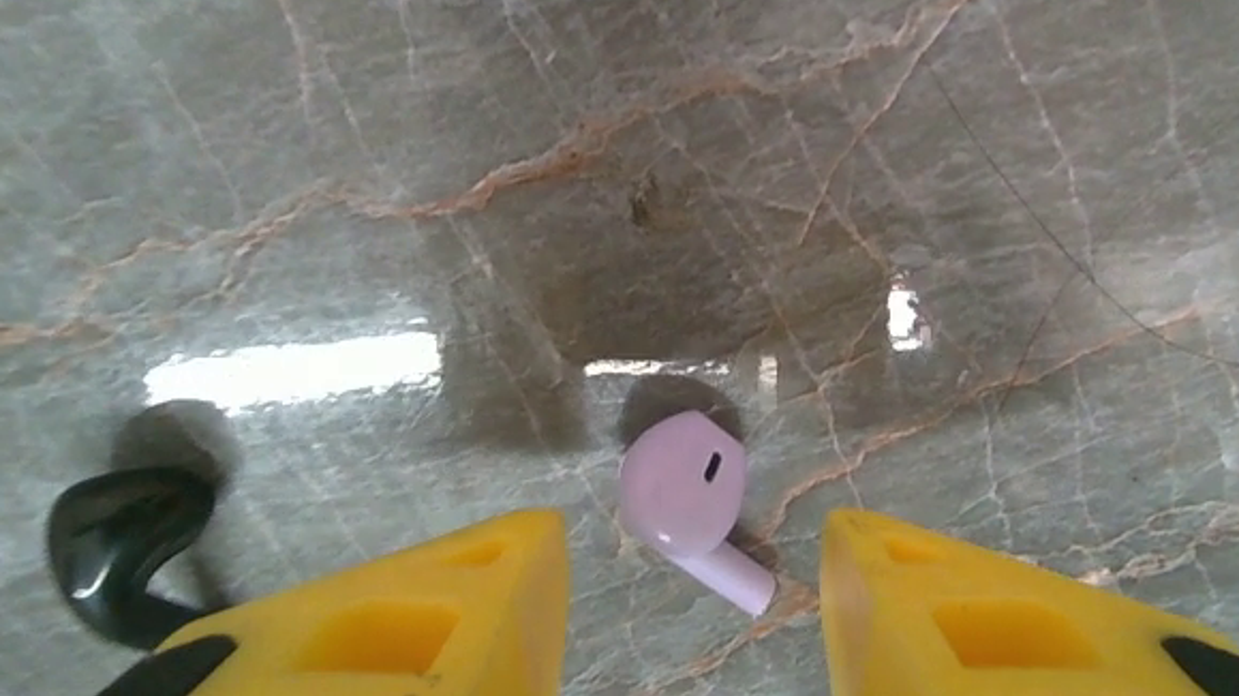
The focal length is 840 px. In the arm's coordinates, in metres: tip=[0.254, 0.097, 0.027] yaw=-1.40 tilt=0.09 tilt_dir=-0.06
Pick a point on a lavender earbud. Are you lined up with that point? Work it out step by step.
Lavender earbud: at (681, 478)
Where the gripper would land: (695, 523)
Offset right in the image ≈ -0.002 m
Offset up in the image ≈ 0.004 m
Image right, in the arm's axes = (cos(yaw), sin(yaw)) = (cos(-1.40), sin(-1.40)) = (0.170, -0.985)
Image up, in the arm's axes = (-sin(yaw), cos(yaw)) = (0.985, 0.170)
Move = offset right * image right + offset up * image up = -0.002 * (0.170, -0.985) + 0.004 * (0.985, 0.170) = (0.004, 0.003) m
Target = tip + move = (0.254, 0.097) + (0.004, 0.003) = (0.258, 0.100) m
Length of the move = sqrt(0.004^2 + 0.003^2) = 0.005 m
Lined up (within 0.02 m)? 0.005 < 0.02, so yes
